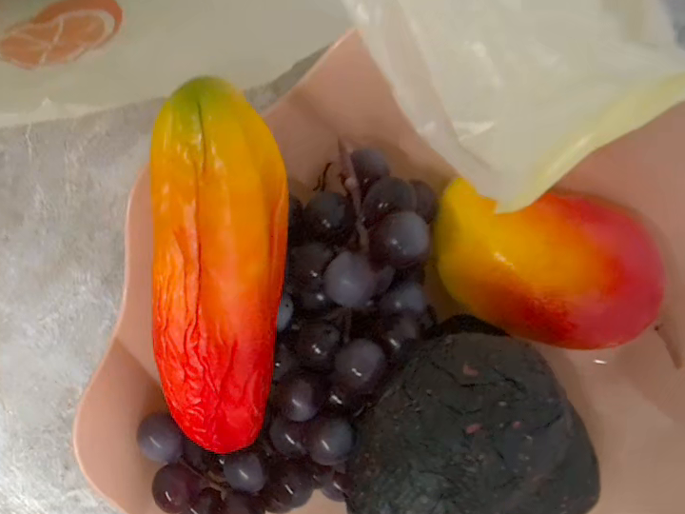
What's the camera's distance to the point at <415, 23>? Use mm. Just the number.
161

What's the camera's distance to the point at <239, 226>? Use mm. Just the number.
199

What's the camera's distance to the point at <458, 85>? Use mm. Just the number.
165

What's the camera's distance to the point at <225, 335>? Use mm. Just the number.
205

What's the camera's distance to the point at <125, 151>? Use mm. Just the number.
289

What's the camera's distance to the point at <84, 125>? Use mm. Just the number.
286

